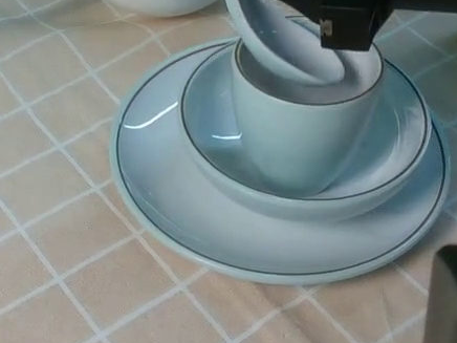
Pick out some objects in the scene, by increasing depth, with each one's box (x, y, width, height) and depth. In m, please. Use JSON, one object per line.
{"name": "white cup", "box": [232, 43, 152, 155], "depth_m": 0.445}
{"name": "white plate", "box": [180, 46, 252, 175], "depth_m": 0.482}
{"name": "white plate", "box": [110, 42, 340, 243], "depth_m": 0.503}

